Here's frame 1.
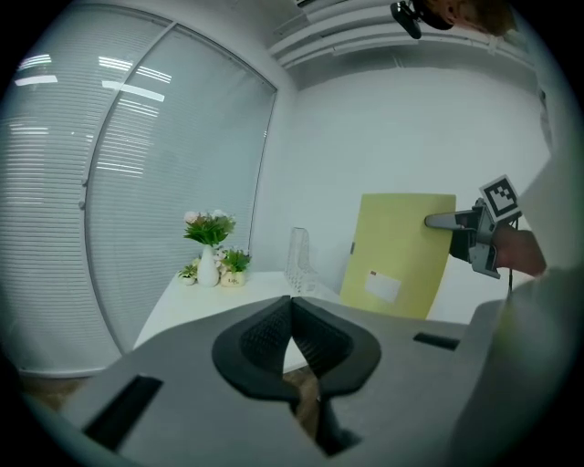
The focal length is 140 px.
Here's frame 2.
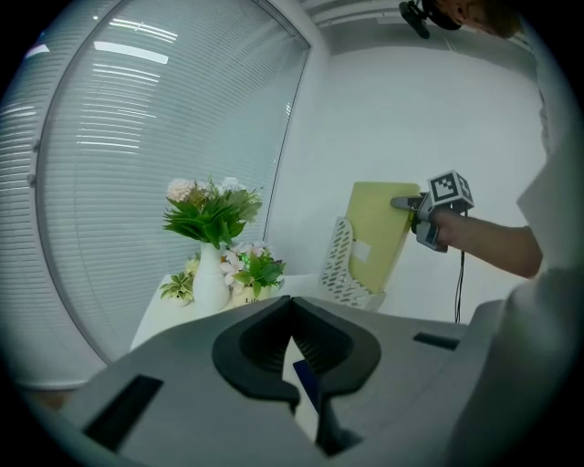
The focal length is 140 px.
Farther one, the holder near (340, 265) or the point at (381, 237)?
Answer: the holder near (340, 265)
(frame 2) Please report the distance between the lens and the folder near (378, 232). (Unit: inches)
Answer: 14.7 inches
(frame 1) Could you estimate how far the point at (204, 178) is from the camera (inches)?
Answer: 30.1 inches
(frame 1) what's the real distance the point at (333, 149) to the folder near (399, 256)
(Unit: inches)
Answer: 44.0 inches
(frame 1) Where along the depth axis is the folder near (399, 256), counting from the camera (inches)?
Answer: 10.4 inches
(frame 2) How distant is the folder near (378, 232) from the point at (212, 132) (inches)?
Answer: 29.2 inches
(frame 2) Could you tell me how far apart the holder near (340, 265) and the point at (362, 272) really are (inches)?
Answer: 3.6 inches
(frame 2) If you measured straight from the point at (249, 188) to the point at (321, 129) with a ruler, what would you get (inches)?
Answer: 30.2 inches
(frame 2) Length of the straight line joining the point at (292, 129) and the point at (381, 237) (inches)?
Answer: 32.8 inches
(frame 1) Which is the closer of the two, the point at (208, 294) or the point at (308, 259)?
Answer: the point at (208, 294)
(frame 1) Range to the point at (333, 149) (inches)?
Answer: 41.8 inches
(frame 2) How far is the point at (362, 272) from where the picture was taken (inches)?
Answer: 15.8 inches
